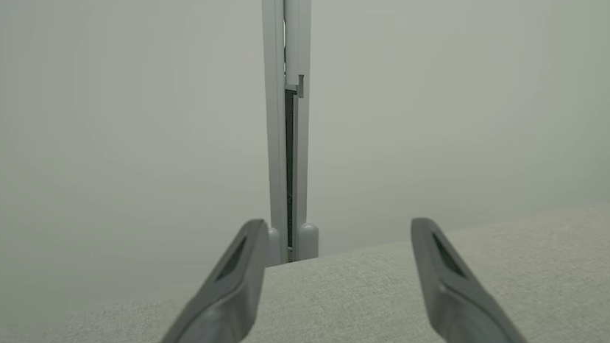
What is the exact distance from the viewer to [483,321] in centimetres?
6.6

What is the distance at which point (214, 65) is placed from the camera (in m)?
0.551

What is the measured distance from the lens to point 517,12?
2.153 feet

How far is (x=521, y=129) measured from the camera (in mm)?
753

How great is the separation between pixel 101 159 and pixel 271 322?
0.406 m

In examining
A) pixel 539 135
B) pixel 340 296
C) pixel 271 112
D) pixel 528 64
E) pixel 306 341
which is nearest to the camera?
pixel 306 341

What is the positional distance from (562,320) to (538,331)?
0.094ft

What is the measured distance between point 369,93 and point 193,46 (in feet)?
0.926

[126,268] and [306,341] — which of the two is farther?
[126,268]

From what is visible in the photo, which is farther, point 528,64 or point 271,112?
point 528,64

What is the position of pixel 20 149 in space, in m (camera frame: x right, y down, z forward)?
(-0.374, -0.028, 0.515)

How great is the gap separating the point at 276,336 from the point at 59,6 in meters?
0.476

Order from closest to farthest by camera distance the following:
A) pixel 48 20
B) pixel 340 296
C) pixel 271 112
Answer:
pixel 340 296
pixel 48 20
pixel 271 112

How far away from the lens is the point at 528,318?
24.9cm

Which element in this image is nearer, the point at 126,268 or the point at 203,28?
the point at 203,28

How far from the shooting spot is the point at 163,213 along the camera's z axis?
0.600 m

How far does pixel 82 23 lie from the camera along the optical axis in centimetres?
49.1

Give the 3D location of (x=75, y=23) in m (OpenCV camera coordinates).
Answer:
(-0.282, -0.182, 0.489)

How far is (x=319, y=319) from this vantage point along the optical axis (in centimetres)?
26.3

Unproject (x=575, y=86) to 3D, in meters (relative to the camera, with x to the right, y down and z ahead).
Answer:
(0.603, -0.194, 0.754)

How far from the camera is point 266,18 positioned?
1.805 feet

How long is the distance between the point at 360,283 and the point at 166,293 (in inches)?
6.67

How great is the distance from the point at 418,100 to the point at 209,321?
0.653 metres
